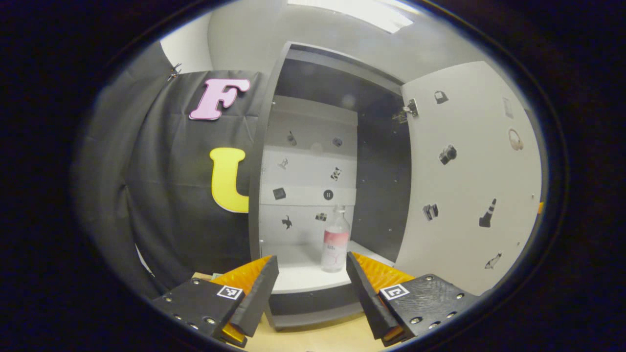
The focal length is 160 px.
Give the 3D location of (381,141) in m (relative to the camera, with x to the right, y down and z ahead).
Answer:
(0.245, -0.148, 0.502)

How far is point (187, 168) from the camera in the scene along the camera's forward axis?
1.853 ft

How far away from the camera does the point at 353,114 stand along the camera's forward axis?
652 millimetres

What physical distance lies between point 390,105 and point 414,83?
0.464 ft

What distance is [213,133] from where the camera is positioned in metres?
0.63

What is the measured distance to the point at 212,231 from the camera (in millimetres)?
581

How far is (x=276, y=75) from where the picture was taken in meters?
0.23

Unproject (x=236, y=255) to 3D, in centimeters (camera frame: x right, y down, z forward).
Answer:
(-36.8, 42.7, 60.9)

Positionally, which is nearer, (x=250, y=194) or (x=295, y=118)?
(x=250, y=194)

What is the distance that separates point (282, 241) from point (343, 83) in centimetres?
64.7

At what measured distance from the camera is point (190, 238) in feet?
1.73

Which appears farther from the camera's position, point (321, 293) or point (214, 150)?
point (214, 150)

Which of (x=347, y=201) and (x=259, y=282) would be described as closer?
(x=259, y=282)

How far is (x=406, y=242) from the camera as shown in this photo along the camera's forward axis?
340 mm

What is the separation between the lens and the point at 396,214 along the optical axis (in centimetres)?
40.7

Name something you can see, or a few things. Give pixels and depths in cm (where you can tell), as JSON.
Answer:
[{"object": "cabinet", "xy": [313, 186], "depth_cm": 58.0}, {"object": "shelf", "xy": [298, 276], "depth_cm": 32.8}, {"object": "door", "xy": [469, 186]}, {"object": "bottle", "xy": [335, 241], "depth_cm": 35.3}]

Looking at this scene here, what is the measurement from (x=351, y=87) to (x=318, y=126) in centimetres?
23.4

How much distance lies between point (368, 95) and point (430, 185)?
0.37m
